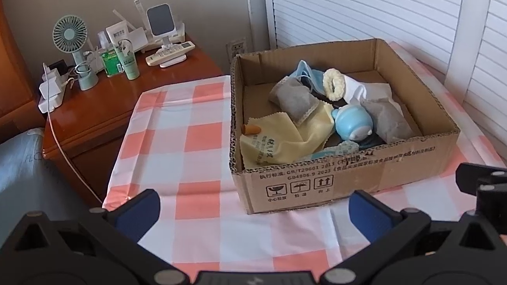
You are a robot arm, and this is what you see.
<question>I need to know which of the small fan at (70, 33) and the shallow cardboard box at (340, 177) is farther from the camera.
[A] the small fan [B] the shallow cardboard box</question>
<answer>A</answer>
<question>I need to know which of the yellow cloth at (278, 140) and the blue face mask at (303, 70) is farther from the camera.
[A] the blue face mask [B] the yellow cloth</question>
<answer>A</answer>
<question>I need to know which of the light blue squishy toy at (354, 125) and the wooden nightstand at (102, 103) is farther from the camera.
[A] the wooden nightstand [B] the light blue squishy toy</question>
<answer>A</answer>
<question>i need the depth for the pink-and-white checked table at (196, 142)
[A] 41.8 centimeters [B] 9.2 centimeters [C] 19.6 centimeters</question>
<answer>A</answer>
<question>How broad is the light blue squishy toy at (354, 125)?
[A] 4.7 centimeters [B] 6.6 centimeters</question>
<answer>A</answer>
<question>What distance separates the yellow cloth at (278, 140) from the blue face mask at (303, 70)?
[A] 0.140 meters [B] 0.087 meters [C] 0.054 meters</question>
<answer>A</answer>
